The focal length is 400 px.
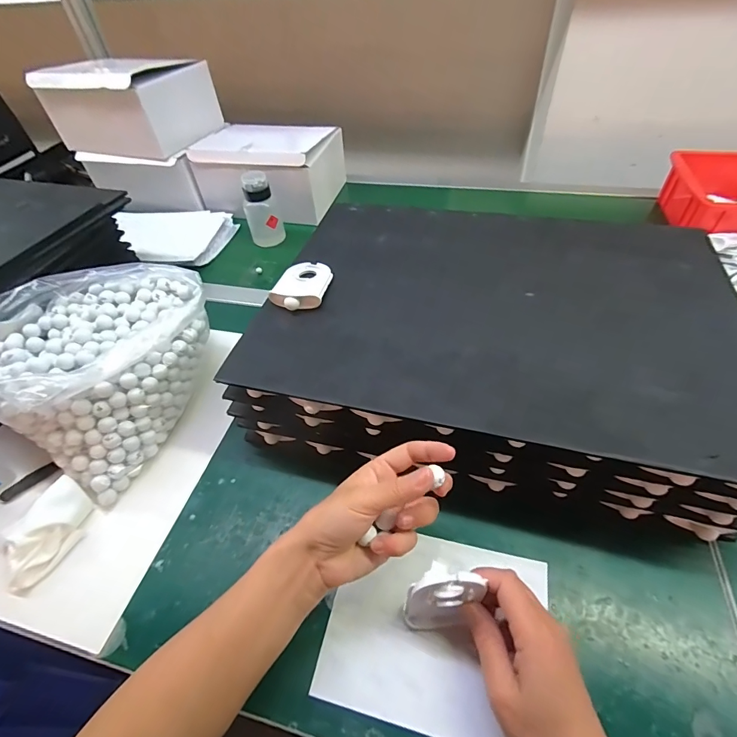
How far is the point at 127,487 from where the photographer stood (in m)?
0.416

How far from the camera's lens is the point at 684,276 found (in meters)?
0.423

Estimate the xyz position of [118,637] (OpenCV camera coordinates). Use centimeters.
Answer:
(-20.6, 22.2, 32.7)

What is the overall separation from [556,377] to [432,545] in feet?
0.614

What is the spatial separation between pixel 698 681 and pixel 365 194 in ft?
2.903

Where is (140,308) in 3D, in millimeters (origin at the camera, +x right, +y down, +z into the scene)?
(-260, -68, 452)

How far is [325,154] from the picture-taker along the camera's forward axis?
0.746m

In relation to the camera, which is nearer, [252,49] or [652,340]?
[652,340]

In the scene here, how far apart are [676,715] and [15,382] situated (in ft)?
1.987

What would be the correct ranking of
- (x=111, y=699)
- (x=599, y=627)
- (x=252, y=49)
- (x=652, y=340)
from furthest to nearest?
(x=252, y=49), (x=652, y=340), (x=599, y=627), (x=111, y=699)

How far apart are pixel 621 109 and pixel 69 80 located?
115.3 centimetres

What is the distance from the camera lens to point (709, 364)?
1.138 feet

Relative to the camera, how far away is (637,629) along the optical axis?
31.5cm

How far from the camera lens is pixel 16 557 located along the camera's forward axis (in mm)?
349

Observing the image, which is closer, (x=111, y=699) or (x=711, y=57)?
(x=111, y=699)

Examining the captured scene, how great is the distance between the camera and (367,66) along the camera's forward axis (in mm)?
1466

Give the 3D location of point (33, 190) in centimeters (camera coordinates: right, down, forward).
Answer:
(-50.7, -26.9, 60.0)

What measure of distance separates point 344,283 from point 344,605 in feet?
1.062

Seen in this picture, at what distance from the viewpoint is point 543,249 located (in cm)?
47.9

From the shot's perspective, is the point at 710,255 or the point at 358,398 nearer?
the point at 358,398

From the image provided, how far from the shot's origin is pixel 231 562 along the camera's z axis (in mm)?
366

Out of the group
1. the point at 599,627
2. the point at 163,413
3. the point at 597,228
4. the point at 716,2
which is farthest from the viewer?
the point at 716,2

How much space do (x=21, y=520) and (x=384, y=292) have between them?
41.9 centimetres
